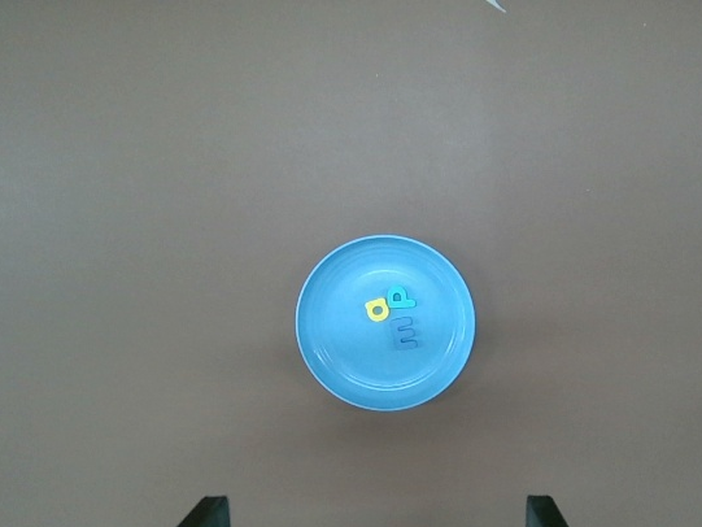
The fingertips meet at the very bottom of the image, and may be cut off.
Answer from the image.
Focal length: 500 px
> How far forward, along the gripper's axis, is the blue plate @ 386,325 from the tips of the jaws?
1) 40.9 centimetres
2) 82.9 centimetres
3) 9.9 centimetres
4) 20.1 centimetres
1
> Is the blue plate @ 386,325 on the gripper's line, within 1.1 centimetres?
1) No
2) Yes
1
